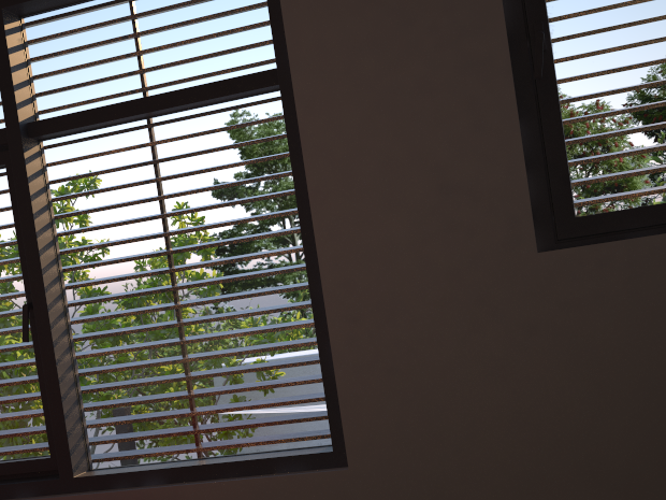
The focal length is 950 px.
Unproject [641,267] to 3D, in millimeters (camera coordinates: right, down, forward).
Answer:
(981, 58, 3081)

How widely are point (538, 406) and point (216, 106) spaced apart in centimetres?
160

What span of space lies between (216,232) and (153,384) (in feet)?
2.11

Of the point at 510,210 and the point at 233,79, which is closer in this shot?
the point at 510,210

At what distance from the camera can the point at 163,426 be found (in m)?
3.63

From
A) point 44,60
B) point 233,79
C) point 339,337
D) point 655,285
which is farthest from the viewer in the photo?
point 44,60

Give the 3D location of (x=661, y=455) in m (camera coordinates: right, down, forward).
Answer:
(1.05, 0.66, 3.06)

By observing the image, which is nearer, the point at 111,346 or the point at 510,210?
the point at 510,210

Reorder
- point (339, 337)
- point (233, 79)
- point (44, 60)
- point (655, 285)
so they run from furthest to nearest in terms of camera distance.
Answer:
point (44, 60) → point (233, 79) → point (339, 337) → point (655, 285)

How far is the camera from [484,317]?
126 inches

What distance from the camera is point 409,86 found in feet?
10.7

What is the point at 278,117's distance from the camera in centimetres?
354

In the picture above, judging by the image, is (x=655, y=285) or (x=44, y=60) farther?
(x=44, y=60)

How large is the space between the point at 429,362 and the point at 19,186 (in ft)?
5.60

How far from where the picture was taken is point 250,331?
3555 millimetres

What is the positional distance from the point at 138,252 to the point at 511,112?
1491 mm

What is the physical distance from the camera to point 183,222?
362cm

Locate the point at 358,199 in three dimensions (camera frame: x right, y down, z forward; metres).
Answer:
(0.09, -0.17, 3.29)

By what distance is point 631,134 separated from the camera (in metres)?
3.17

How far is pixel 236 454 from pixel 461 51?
1.66 m

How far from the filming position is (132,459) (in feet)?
12.0

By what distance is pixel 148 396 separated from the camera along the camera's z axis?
3.65 metres

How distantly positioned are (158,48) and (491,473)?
6.51 ft
